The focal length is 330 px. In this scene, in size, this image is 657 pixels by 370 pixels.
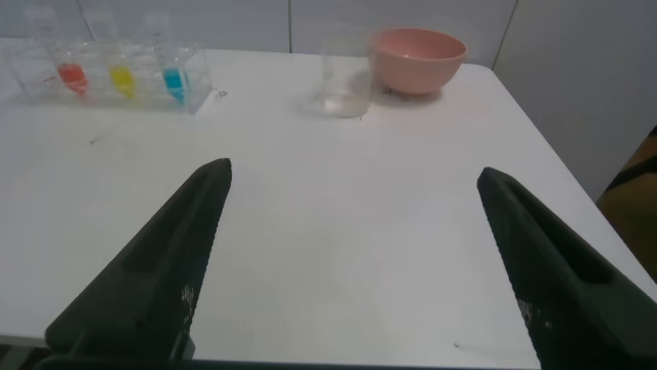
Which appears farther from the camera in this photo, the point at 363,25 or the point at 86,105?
the point at 363,25

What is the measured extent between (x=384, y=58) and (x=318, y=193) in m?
0.245

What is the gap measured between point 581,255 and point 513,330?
0.206 metres

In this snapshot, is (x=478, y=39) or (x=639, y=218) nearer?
(x=478, y=39)

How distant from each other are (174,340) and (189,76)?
1.591 feet

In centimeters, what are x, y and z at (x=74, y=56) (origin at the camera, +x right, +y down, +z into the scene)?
(-37.3, -19.7, 48.9)

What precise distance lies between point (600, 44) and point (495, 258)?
1.892ft

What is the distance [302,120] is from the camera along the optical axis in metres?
0.459

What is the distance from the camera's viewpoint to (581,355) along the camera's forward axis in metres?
0.071

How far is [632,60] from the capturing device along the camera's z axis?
2.055 feet

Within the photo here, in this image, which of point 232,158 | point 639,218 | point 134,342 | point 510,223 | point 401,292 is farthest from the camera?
point 639,218

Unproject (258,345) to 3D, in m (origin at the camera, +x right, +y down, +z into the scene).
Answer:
(-0.048, 0.111, 0.235)

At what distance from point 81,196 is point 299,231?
0.230m

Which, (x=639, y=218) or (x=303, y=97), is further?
(x=639, y=218)

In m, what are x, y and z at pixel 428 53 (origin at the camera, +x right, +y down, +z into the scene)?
(0.170, -0.223, 0.549)

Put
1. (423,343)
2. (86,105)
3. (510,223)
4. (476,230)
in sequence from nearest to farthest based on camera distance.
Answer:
(510,223) → (423,343) → (476,230) → (86,105)

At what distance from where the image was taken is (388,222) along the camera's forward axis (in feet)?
1.066

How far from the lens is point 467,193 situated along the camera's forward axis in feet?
1.177

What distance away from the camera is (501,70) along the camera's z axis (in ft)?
2.138

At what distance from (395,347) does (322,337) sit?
0.052 meters

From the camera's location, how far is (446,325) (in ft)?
0.819

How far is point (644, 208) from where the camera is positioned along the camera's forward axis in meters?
1.158

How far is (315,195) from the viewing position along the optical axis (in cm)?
35.0
